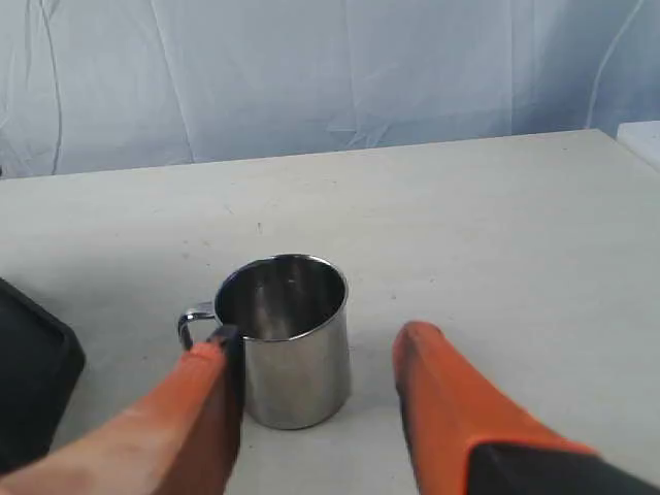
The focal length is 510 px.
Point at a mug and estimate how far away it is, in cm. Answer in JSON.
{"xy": [285, 340], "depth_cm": 28.0}
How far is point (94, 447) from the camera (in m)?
0.068
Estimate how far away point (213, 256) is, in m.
0.501
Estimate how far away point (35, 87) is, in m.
0.689
